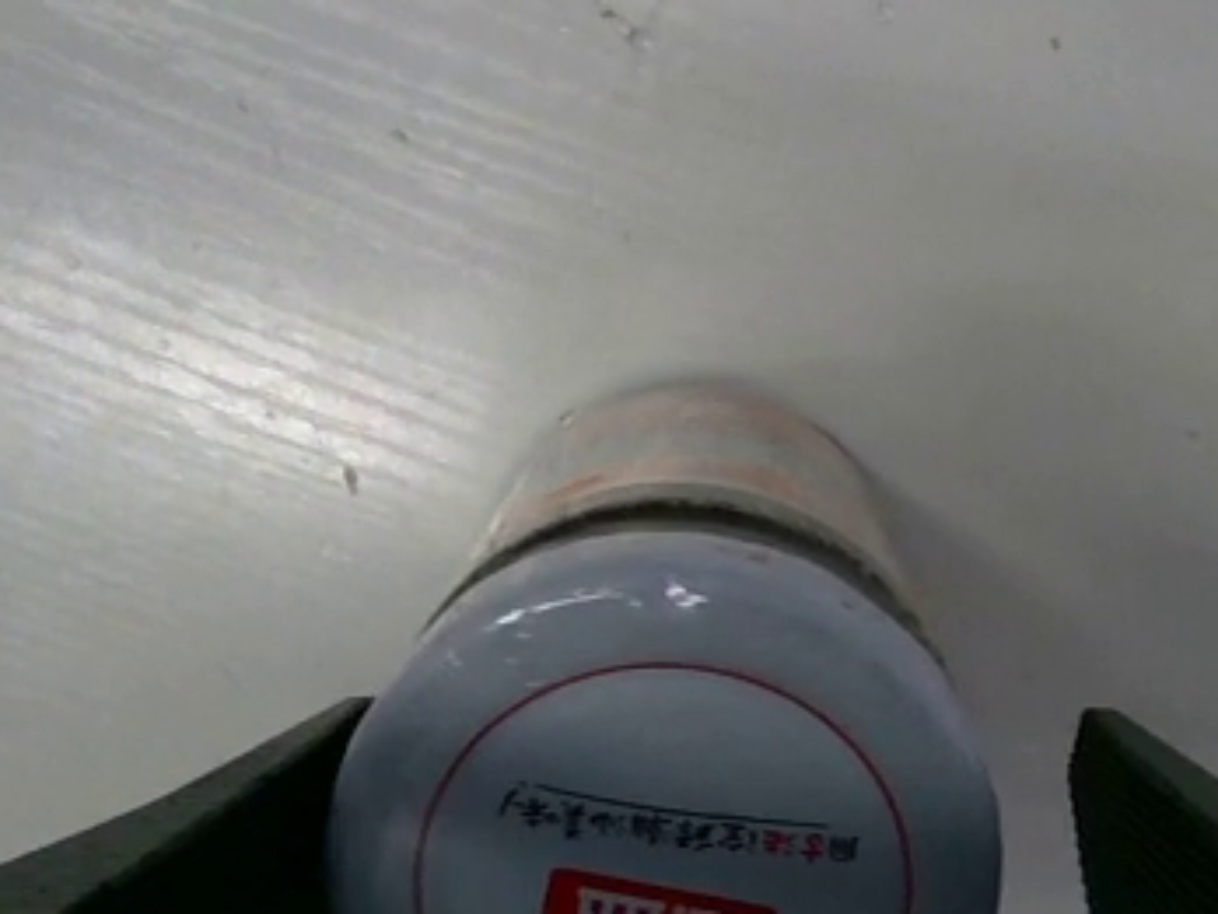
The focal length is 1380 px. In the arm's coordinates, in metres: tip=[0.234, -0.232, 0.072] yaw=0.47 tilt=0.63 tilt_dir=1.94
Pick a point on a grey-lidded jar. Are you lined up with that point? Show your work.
Grey-lidded jar: pixel (666, 870)
Going straight down, the gripper lands at: (724, 728)
Gap right in the picture: about -0.006 m
Gap up in the picture: about -0.001 m
Picture right, in the arm's axes = (cos(yaw), sin(yaw)) = (cos(0.47), sin(0.47)) = (0.892, 0.453)
Picture up, in the arm's axes = (-sin(yaw), cos(yaw)) = (-0.453, 0.892)
Move = gap right * picture right + gap up * picture up = -0.006 * (0.892, 0.453) + (-0.001) * (-0.453, 0.892) = (-0.005, -0.004) m
Goal = tip + move = (0.234, -0.232) + (-0.005, -0.004) = (0.229, -0.236) m
Distance to move = sqrt((-0.005)^2 + (-0.004)^2) = 0.006 m
Lined up (within 0.02 m)? 0.006 < 0.02, so yes
